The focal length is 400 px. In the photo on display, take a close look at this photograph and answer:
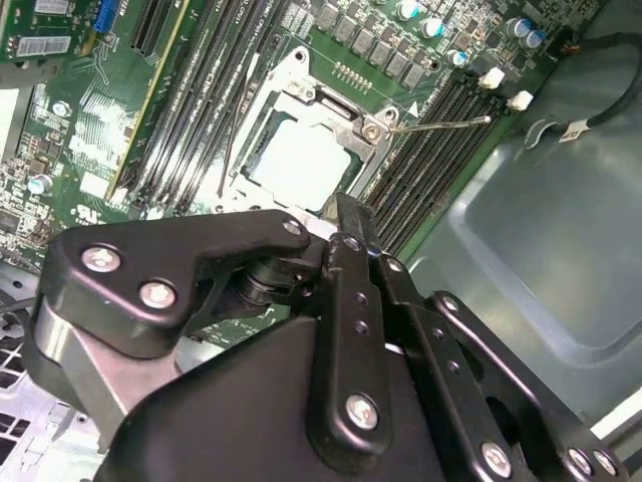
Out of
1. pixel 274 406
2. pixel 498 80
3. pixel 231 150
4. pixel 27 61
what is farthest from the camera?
pixel 231 150

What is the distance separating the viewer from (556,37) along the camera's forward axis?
0.203 meters

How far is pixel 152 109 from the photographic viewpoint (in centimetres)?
18.6

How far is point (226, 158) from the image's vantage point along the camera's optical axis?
21.8 centimetres

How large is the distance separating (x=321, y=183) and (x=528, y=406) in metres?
0.156

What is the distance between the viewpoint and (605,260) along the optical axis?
0.466 feet

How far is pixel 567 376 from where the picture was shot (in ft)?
0.435

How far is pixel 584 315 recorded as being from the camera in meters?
0.139

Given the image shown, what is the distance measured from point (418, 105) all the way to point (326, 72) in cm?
5.3

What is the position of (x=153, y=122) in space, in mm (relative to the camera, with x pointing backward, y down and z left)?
(-198, -59, 83)

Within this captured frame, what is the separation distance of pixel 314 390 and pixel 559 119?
19.3 cm

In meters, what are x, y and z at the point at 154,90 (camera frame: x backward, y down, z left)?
(-0.174, -0.065, 0.073)

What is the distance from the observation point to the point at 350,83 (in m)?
0.207

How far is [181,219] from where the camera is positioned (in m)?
0.091

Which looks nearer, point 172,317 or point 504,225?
point 172,317

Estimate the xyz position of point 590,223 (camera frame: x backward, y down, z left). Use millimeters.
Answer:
(-155, -6, -107)

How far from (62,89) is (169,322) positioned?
0.191 metres

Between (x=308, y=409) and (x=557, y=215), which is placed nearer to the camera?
(x=308, y=409)

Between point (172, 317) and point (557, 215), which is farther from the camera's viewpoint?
point (557, 215)

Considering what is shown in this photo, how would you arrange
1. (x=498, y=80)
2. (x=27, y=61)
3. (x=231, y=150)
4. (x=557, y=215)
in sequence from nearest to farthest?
(x=27, y=61), (x=557, y=215), (x=498, y=80), (x=231, y=150)

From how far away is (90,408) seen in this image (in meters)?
0.066

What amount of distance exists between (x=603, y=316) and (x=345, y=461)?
0.118 metres

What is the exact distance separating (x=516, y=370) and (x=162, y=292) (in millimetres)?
87
